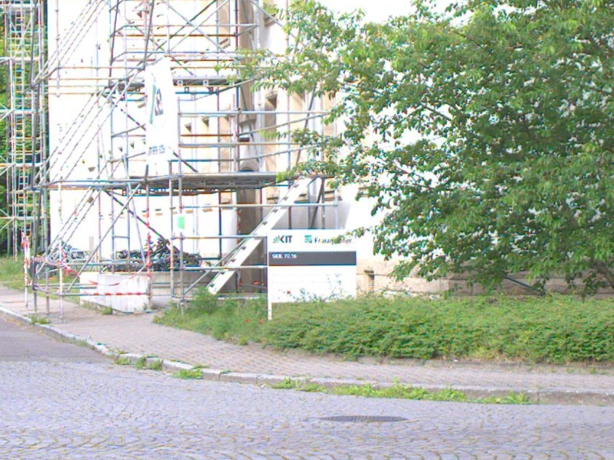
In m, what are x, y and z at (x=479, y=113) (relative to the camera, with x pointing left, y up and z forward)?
(-2.04, 1.37, 29.66)

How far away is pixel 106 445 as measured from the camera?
1768 centimetres

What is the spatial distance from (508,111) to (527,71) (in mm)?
510

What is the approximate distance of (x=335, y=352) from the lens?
97.9ft

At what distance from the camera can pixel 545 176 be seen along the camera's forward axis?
28.3 metres

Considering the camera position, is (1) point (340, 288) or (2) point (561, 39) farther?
(1) point (340, 288)

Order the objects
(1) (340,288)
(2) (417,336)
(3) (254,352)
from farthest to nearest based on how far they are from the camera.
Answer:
(1) (340,288), (3) (254,352), (2) (417,336)

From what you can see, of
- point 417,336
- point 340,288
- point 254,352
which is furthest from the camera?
point 340,288

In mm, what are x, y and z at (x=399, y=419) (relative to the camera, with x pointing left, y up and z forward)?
(-777, -1592, 21035)

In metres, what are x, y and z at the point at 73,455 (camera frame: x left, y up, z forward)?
(1.60, -1.54, 17.02)

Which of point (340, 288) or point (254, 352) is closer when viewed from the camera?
point (254, 352)

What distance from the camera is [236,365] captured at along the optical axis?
97.7ft

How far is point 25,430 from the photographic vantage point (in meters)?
19.2

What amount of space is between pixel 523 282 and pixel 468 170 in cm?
173

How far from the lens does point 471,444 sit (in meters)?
18.1

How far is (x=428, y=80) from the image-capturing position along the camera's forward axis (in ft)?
98.4

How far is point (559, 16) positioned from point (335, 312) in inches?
177

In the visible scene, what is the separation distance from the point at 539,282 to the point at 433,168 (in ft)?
14.3

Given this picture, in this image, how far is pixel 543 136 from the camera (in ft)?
97.5

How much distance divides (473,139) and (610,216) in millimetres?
6579

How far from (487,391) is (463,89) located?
5583 millimetres

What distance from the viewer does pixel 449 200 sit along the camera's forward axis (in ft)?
101
